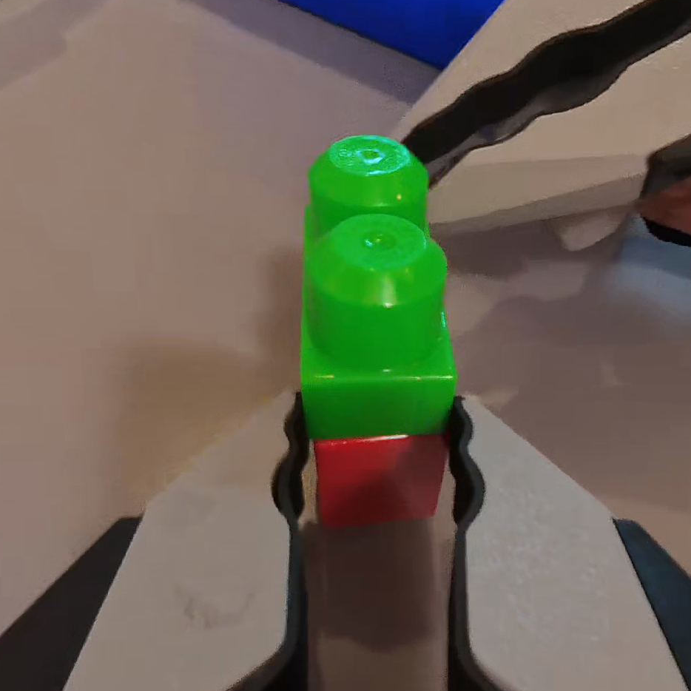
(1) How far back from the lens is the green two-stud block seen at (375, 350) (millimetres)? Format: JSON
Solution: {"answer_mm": 115}
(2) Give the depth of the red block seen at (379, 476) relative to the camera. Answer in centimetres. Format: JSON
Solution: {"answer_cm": 14.2}
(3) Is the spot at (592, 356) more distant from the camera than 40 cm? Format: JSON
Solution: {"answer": false}
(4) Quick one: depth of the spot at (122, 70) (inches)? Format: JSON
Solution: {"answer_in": 12.4}
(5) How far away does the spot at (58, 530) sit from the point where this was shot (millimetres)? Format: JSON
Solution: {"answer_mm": 168}
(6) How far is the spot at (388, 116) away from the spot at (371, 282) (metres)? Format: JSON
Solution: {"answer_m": 0.227}
